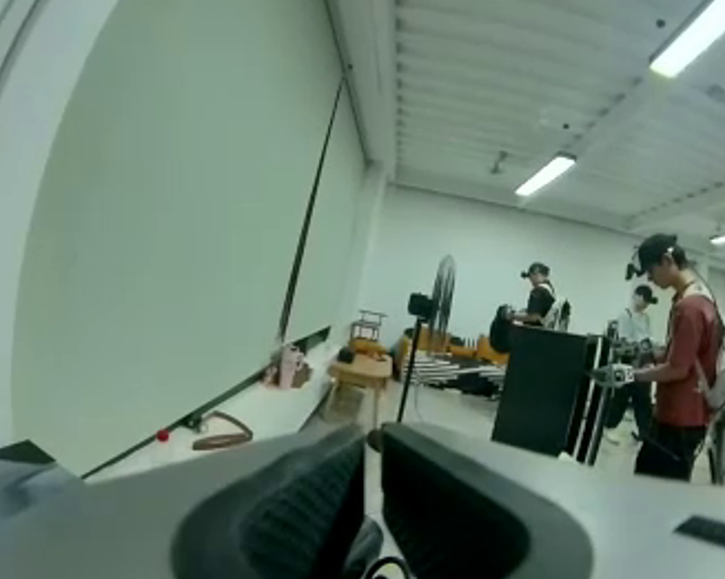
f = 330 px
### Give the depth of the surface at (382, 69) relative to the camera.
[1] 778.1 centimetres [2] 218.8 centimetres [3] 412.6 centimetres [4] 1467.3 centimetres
2

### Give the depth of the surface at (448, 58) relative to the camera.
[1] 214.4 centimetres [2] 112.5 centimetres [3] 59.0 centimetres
1

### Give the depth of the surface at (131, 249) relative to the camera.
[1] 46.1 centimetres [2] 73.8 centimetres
2

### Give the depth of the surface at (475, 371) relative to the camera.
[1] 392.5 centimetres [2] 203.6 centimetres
1

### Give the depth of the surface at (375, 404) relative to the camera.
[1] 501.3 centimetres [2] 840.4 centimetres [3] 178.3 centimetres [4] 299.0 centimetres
4

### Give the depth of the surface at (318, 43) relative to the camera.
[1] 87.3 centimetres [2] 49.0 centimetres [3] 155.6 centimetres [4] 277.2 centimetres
3

